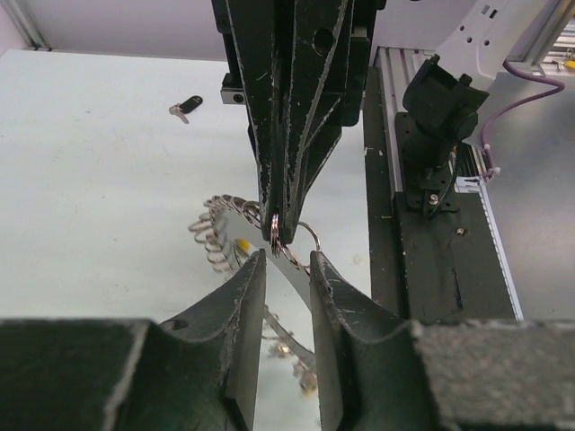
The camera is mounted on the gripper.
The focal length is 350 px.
greater camera distance (the black key at x=186, y=106, the surface at x=268, y=264) ... the black key at x=186, y=106
straight-line distance the surface at x=268, y=264 to the black key at x=186, y=106 ... 34.0 cm
spatial distance the surface at x=535, y=191 to the surface at x=473, y=136 ... 12.7 cm
extra camera distance the surface at x=199, y=199 compared to the surface at x=446, y=294 ... 8.4 cm
direct distance the surface at x=184, y=221–the surface at x=199, y=199 ... 3.9 cm
the surface at x=473, y=136/the surface at x=431, y=195 closer to camera ... the surface at x=431, y=195
the surface at x=184, y=221 distance to camera ... 46.7 cm
the surface at x=535, y=191 observed depth ... 50.1 cm
